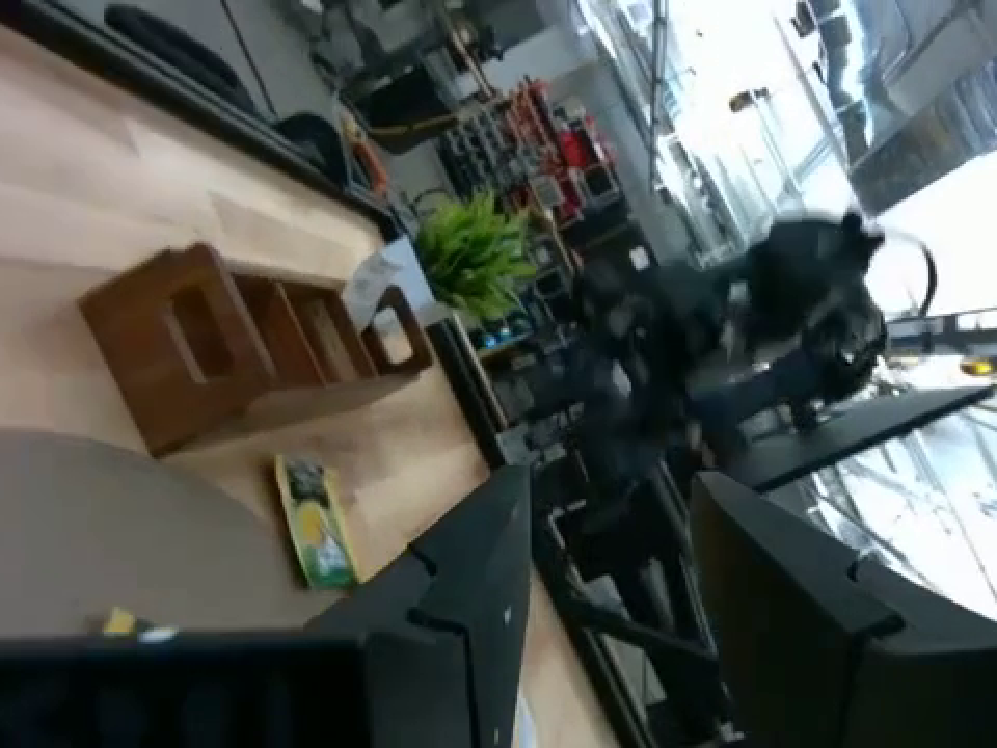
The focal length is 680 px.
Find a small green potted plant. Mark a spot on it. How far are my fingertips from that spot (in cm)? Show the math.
Where the fingertips would meet: at (620, 497), depth ≈ 11.0 cm
Small green potted plant: at (472, 237), depth ≈ 63.7 cm
Ahead = object depth − fingertip depth = 63.7 − 11.0 = 52.7 cm
Right of the fingertips ≈ -9.1 cm
Down from the fingertips ≈ -15.3 cm
Distance = √(ahead² + right² + down²) = √(52.7² + (-9.1)² + (-15.3)²) = 55.6 cm
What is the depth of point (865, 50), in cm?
374.3
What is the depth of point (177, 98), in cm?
44.8
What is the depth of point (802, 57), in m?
4.075
